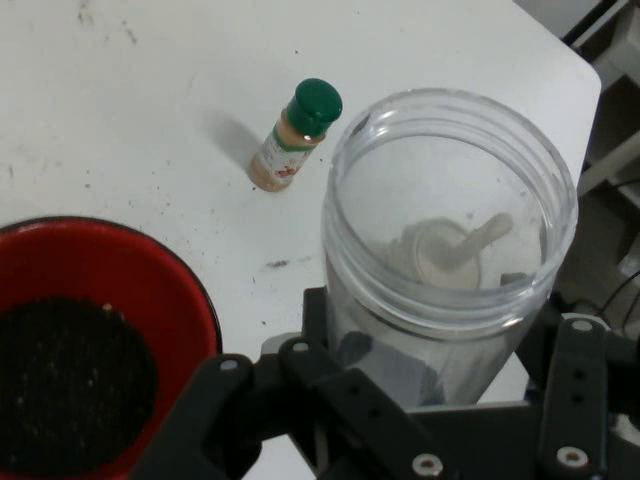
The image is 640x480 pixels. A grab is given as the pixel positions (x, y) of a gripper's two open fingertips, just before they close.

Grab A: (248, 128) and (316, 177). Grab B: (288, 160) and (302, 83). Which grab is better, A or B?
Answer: B

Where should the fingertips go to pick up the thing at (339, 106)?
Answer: [[270, 100], [335, 147]]

